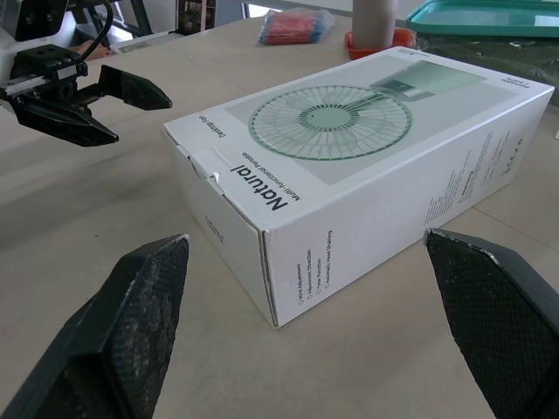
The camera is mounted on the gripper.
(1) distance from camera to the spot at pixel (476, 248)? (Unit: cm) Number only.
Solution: 7.7
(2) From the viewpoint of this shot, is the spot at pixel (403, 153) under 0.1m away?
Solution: nope
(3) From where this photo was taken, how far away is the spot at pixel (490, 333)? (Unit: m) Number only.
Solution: 0.072
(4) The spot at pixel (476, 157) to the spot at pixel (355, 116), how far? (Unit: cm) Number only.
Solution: 8.9
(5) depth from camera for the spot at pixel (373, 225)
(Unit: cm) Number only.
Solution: 21.1
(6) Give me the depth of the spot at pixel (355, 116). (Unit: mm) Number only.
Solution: 240
